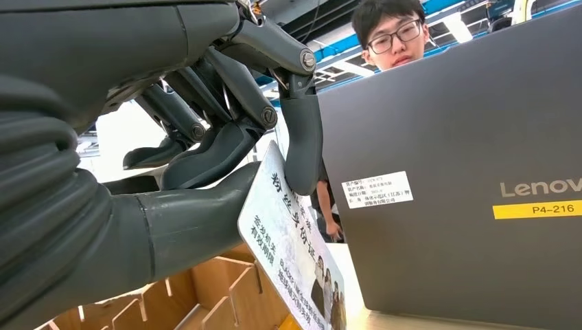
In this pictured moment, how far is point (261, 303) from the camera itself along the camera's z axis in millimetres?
213

